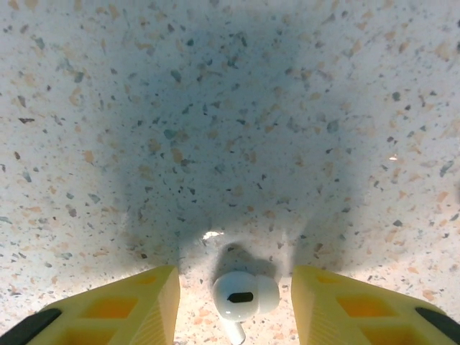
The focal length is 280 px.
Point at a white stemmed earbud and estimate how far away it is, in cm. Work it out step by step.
Pixel: (243, 295)
Endpoints: (218, 280), (255, 314)
Apparent size = sqrt((255 - 218)^2 + (314 - 280)^2) = 50 px
Actual size: about 1.6 cm
Distance = focal length * actual size / apparent size = 280 * 1.6 / 50 = 9.0 cm
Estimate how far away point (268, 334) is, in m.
0.11
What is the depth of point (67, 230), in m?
0.09
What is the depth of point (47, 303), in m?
0.11
